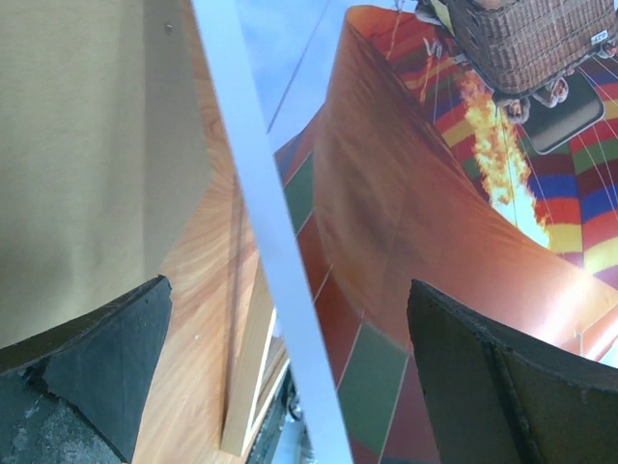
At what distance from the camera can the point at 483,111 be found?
8.50 inches

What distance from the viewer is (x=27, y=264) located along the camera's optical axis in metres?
0.127

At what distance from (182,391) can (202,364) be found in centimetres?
3.2

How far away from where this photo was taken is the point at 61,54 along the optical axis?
0.425 ft

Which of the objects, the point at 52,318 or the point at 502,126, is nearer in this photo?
the point at 52,318

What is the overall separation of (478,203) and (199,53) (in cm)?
16.7

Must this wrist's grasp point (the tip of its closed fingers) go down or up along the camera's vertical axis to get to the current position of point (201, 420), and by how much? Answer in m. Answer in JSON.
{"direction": "down", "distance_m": 0.123}

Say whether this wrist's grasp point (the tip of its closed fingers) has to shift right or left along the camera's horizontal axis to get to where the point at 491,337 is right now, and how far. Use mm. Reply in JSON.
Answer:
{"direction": "right", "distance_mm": 48}

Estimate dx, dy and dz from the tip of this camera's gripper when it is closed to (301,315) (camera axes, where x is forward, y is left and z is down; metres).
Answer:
(0.014, -0.005, 0.014)

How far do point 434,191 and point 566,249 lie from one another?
76 mm

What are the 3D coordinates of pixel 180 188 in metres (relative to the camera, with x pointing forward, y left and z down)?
(0.221, 0.069, -0.024)

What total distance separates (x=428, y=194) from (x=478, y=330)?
0.410ft

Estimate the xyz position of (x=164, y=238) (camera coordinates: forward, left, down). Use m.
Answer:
(0.213, 0.075, 0.003)

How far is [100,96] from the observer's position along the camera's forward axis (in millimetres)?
149

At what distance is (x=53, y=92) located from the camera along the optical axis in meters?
0.128

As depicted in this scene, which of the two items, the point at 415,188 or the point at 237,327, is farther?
the point at 237,327

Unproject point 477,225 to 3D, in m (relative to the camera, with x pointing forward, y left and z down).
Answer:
(0.215, -0.085, -0.003)

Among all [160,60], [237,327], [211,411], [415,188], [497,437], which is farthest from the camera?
[237,327]

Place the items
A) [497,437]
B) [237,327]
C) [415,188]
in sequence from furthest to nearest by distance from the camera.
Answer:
1. [237,327]
2. [415,188]
3. [497,437]

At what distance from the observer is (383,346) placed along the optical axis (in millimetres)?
205

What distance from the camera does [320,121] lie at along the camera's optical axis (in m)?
0.204

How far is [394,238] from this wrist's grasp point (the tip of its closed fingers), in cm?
8.0

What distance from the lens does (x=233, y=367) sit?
369mm

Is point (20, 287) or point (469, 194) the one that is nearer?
point (20, 287)

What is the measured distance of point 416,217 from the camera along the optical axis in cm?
21.1

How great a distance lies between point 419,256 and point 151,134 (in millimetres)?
141

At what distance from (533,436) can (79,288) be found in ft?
0.490
